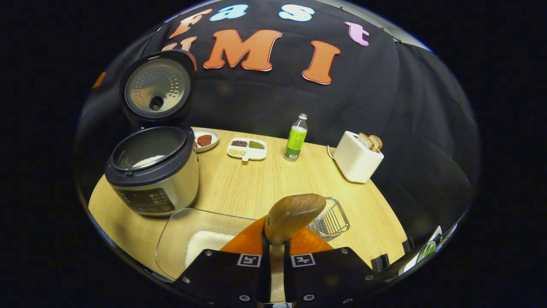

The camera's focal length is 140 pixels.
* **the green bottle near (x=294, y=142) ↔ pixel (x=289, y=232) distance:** 43.1 centimeters
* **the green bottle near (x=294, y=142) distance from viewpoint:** 49.6 centimeters
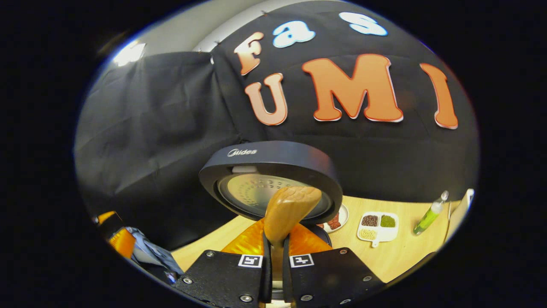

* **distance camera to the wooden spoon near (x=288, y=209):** 8.8 centimeters
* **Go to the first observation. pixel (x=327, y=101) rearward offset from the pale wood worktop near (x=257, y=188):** 24.8 centimeters
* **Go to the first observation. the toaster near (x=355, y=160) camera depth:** 43.7 centimeters
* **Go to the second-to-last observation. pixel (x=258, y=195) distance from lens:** 35.9 centimeters
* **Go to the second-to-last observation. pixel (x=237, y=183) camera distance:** 38.5 centimeters
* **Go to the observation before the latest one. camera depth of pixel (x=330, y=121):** 70.1 centimeters
